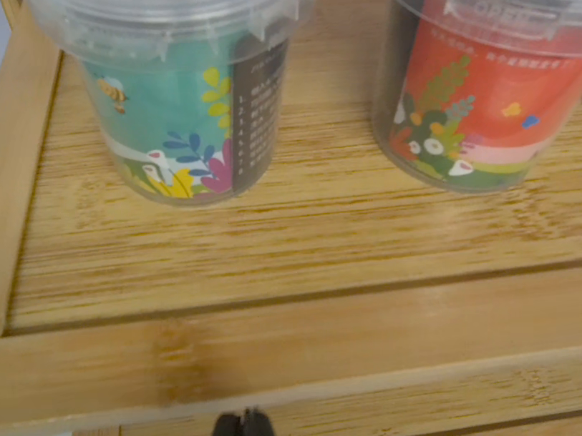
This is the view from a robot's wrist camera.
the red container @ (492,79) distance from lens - 0.119 metres
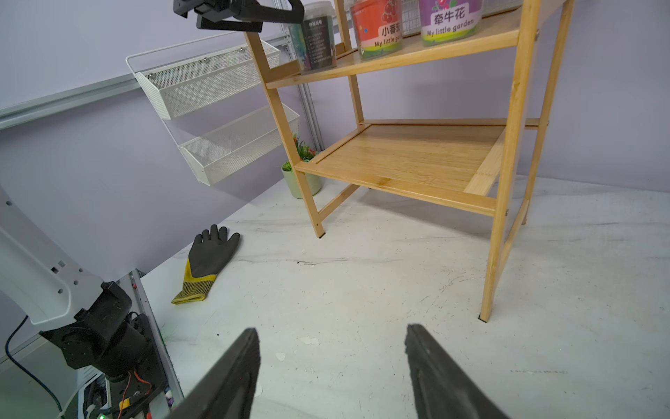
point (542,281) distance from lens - 0.345 metres
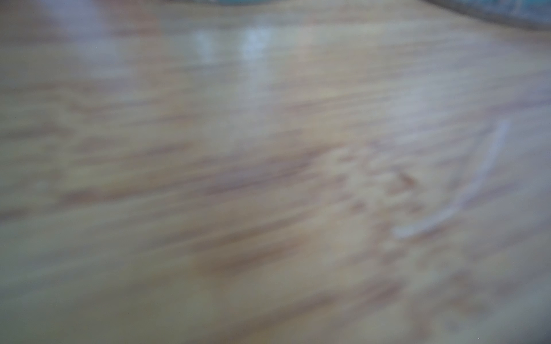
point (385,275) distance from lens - 0.059 metres
